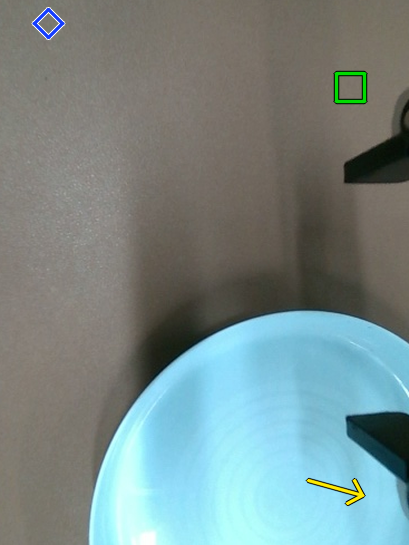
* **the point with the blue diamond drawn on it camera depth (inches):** 7.2
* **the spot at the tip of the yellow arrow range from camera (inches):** 8.5
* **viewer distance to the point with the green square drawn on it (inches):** 8.2
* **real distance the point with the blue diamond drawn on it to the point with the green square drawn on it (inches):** 5.6
